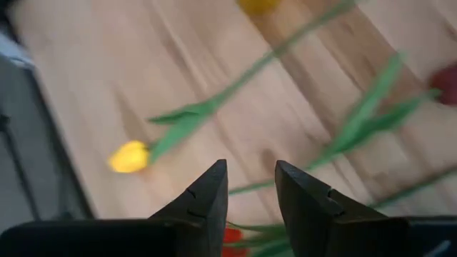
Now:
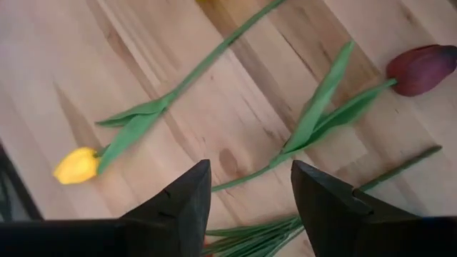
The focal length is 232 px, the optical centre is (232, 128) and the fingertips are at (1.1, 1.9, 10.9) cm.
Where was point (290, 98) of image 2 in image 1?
[332, 106]
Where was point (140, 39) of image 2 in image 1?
[194, 47]
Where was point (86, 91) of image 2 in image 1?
[140, 91]
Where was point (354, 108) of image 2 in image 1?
[394, 116]
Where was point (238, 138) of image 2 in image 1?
[280, 140]
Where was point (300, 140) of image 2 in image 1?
[340, 145]
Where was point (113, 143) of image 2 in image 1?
[162, 139]
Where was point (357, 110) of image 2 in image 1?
[397, 118]
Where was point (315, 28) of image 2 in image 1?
[360, 43]
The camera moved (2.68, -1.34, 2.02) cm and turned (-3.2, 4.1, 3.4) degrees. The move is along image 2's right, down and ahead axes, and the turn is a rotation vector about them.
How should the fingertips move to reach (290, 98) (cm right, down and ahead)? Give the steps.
Same point in image 1: (332, 106)
Lens distortion: small
Corrected for the turn = (332, 106) rotated by (3.2, -4.1, -3.4) degrees = (312, 88)
Parallax in x = 312 - 290 = 22 px
Pixels from centre = 312 - 232 = 80 px
Depth = (focal length * move right - pixels from centre * move ahead) / parallax = (232 * 2.68 - 80 * 2.02) / 22 = (621.76 - 161.6) / 22 = 460.16 / 22 = 20.9 cm
Right of the camera = (x - centre x) * depth / focal length = (290 - 232) * 20.9 / 232 = 5.2 cm
Down from the camera = (y - centre y) * depth / focal length = (98 - 128) * 20.9 / 232 = -2.7 cm
From the fingertips = (right, down, depth) - fingertips = (5.2, -2.7, 20.9) - (1.1, 1.9, 10.9) = (4.1, -4.6, 10.0) cm
Between the fingers? no
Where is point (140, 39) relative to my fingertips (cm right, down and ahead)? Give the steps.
Same point in image 1: (194, 47)
Lens distortion: small
Corrected for the turn = (194, 47) rotated by (3.2, -4.1, -3.4) degrees = (170, 34)
Parallax in x = 170 - 140 = 30 px
Pixels from centre = 170 - 232 = -62 px
Depth = (focal length * move right - pixels from centre * move ahead) / parallax = (232 * 2.68 - (-62) * 2.02) / 30 = (621.76 - (-125.24)) / 30 = 747 / 30 = 24.9 cm
Right of the camera = (x - centre x) * depth / focal length = (140 - 232) * 24.9 / 232 = -9.9 cm
Down from the camera = (y - centre y) * depth / focal length = (39 - 128) * 24.9 / 232 = -9.6 cm
From the fingertips = (right, down, depth) - fingertips = (-9.9, -9.6, 24.9) - (1.1, 1.9, 10.9) = (-11.0, -11.5, 14.0) cm
Between the fingers? no
